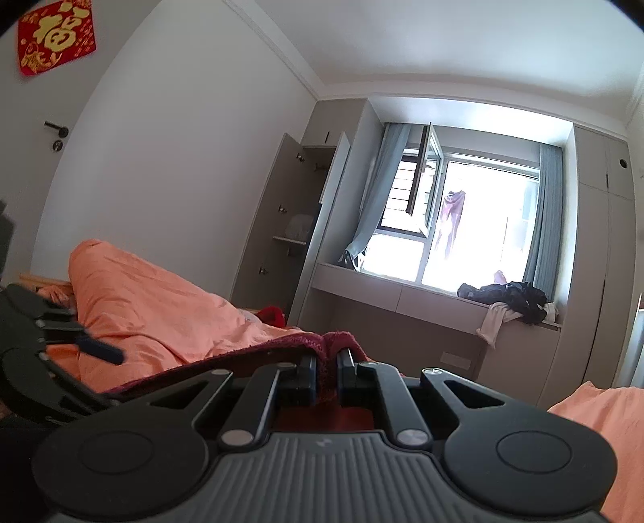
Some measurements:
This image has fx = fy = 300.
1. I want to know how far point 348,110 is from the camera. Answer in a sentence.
The photo places point 348,110 at a depth of 7.5 ft.
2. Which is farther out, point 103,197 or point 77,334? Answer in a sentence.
Between point 103,197 and point 77,334, the one lying at greater depth is point 103,197.
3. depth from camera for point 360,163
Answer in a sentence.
Point 360,163 sits 7.7 ft from the camera.
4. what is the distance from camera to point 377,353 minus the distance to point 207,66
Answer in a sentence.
Point 377,353 is farther from the camera than point 207,66 by 2.9 ft.
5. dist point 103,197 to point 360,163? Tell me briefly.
Straight-line distance, point 103,197 to point 360,163: 6.4 ft.
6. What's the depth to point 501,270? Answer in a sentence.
The distance from the camera to point 501,270 is 7.1 ft.
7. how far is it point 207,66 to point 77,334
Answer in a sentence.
The estimated distance from point 77,334 to point 207,66 is 6.5 ft.
